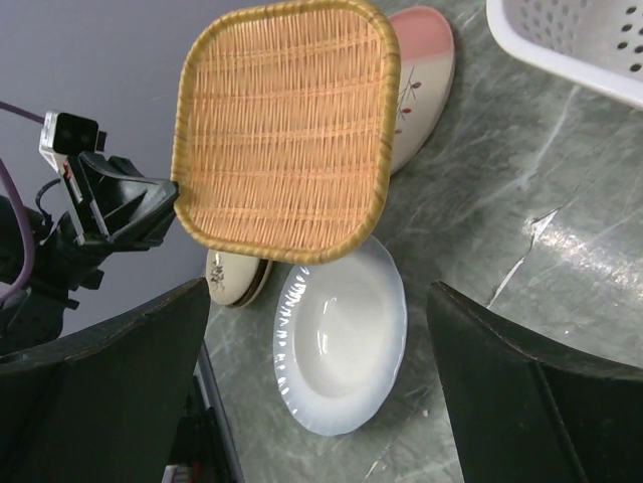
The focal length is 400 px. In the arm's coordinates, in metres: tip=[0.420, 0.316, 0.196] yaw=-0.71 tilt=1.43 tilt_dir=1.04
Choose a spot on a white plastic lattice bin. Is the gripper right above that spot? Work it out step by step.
White plastic lattice bin: pixel (584, 40)
Going straight down, the gripper lands at: (539, 349)
Offset right in the picture ≈ 0.084 m
Offset up in the picture ≈ 0.189 m
Picture right, in the arm's axes = (cos(yaw), sin(yaw)) = (cos(-0.71), sin(-0.71)) = (0.758, -0.652)
Picture up, in the arm's axes = (-sin(yaw), cos(yaw)) = (0.652, 0.758)
Move = offset right * picture right + offset up * picture up = 0.084 * (0.758, -0.652) + 0.189 * (0.652, 0.758) = (0.187, 0.088) m
Goal = tip + move = (0.420, 0.316) + (0.187, 0.088) = (0.607, 0.404) m
Length of the move = sqrt(0.187^2 + 0.088^2) = 0.207 m
Lined up (within 0.02 m)? 0.207 >= 0.02, so no
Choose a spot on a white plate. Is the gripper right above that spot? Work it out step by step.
White plate: pixel (340, 319)
Going straight down, the gripper lands at: (539, 349)
Offset right in the picture ≈ -0.182 m
Offset up in the picture ≈ 0.055 m
Picture right, in the arm's axes = (cos(yaw), sin(yaw)) = (cos(-0.71), sin(-0.71)) = (0.758, -0.652)
Picture up, in the arm's axes = (-sin(yaw), cos(yaw)) = (0.652, 0.758)
Move = offset right * picture right + offset up * picture up = -0.182 * (0.758, -0.652) + 0.055 * (0.652, 0.758) = (-0.102, 0.160) m
Goal = tip + move = (0.420, 0.316) + (-0.102, 0.160) = (0.318, 0.476) m
Length of the move = sqrt((-0.102)^2 + 0.160^2) = 0.190 m
Lined up (within 0.02 m)? 0.190 >= 0.02, so no
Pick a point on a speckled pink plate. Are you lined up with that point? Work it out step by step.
Speckled pink plate: pixel (425, 35)
Going straight down, the gripper lands at: (539, 349)
Offset right in the picture ≈ -0.033 m
Offset up in the picture ≈ 0.317 m
Picture right, in the arm's axes = (cos(yaw), sin(yaw)) = (cos(-0.71), sin(-0.71)) = (0.758, -0.652)
Picture up, in the arm's axes = (-sin(yaw), cos(yaw)) = (0.652, 0.758)
Move = offset right * picture right + offset up * picture up = -0.033 * (0.758, -0.652) + 0.317 * (0.652, 0.758) = (0.182, 0.262) m
Goal = tip + move = (0.420, 0.316) + (0.182, 0.262) = (0.602, 0.578) m
Length of the move = sqrt(0.182^2 + 0.262^2) = 0.319 m
Lined up (within 0.02 m)? 0.319 >= 0.02, so no
